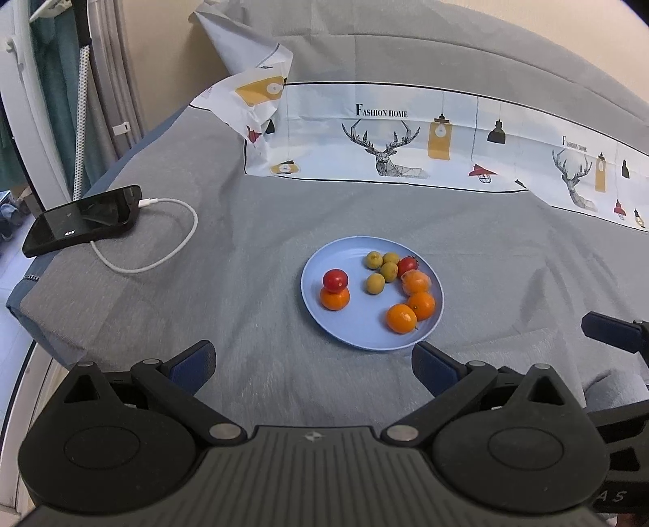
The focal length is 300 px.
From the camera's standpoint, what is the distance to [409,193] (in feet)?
1.923

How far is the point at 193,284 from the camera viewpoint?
344 millimetres

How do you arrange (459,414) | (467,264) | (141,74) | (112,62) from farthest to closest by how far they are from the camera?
(141,74) > (112,62) > (467,264) > (459,414)

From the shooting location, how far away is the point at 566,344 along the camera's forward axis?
1.068 feet

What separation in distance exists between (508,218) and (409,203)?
0.745ft

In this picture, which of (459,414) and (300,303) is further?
(300,303)

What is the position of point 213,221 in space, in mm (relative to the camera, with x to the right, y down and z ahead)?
(-144, -69, 400)

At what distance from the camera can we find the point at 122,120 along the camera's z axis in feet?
2.050

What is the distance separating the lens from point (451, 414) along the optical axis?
0.065 m

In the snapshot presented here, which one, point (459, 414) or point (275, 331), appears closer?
point (459, 414)

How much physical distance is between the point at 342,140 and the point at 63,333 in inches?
26.89

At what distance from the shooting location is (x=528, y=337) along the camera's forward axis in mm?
347

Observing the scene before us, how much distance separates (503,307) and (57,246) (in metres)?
0.587

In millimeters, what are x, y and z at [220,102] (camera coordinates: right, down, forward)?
(-190, -334, 509)

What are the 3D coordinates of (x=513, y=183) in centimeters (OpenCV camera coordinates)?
(49.6, -22.1, 62.1)

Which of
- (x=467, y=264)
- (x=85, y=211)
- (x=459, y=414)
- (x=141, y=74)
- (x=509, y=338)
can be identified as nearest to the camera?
(x=459, y=414)

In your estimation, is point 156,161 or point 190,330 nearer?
point 190,330

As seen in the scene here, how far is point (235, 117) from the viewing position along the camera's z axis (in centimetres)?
52.6

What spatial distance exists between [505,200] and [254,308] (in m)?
0.587

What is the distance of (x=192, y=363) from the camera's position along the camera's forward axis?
11.4 centimetres

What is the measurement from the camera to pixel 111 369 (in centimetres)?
20.4

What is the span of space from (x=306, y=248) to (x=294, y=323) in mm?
135

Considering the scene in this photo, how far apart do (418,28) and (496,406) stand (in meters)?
0.756
